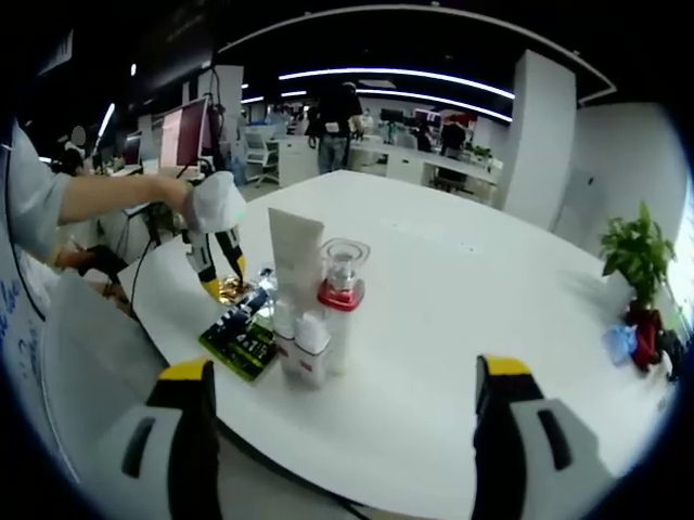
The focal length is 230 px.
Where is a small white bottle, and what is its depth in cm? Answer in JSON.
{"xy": [311, 346], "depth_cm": 19.0}
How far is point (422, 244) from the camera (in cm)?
54.2
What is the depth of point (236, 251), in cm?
35.4
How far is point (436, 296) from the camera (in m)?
0.386
